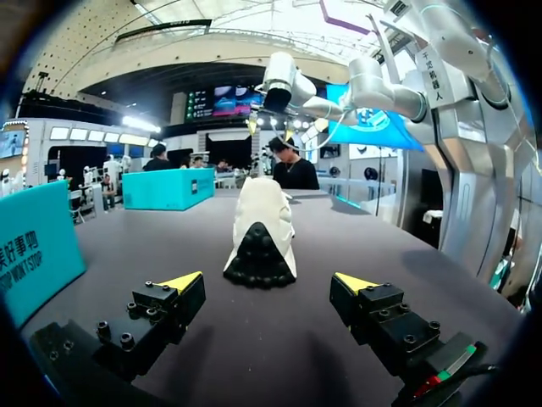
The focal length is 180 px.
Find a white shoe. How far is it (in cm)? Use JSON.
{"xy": [260, 229], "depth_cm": 18.2}
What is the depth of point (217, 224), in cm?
43.1
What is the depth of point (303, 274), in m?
0.226
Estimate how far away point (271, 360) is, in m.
0.100
